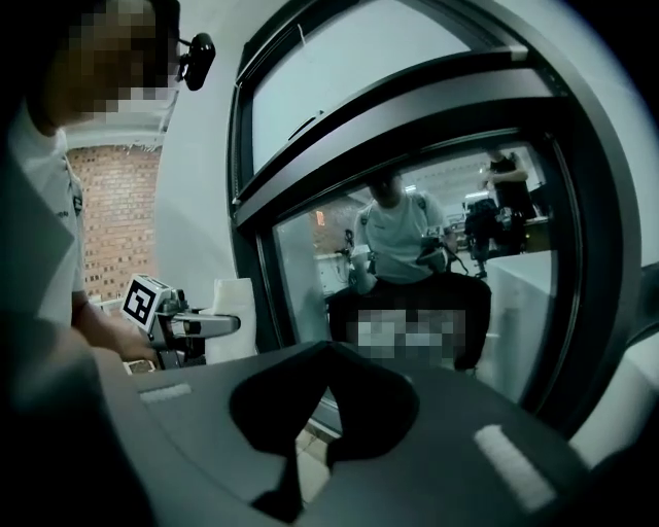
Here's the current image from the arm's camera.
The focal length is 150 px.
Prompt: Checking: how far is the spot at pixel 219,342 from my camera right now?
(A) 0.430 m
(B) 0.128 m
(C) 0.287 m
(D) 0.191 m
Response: D

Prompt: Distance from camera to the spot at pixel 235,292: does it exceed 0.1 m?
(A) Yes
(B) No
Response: A

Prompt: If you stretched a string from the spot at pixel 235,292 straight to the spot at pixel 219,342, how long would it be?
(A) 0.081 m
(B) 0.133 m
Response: A

